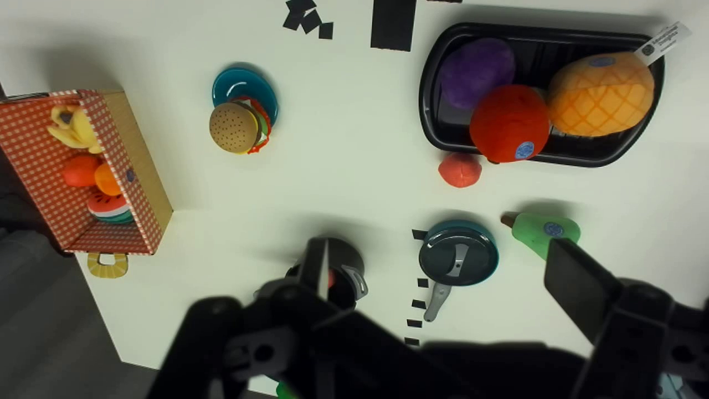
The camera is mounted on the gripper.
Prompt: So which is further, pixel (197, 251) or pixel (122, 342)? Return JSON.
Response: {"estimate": "pixel (122, 342)"}

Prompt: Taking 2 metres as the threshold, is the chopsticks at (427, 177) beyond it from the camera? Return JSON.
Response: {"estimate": null}

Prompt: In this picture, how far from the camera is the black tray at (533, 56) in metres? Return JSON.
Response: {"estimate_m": 0.458}

